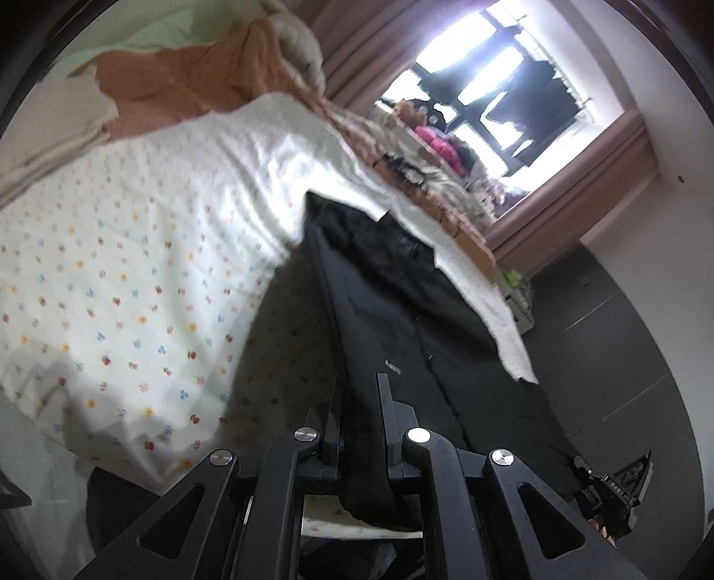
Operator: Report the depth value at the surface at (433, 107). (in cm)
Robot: About 175.8 centimeters
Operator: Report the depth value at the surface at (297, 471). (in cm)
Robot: About 6.7 centimeters
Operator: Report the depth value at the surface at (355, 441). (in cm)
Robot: About 9.4 centimeters
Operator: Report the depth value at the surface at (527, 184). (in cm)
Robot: About 189.6 centimeters
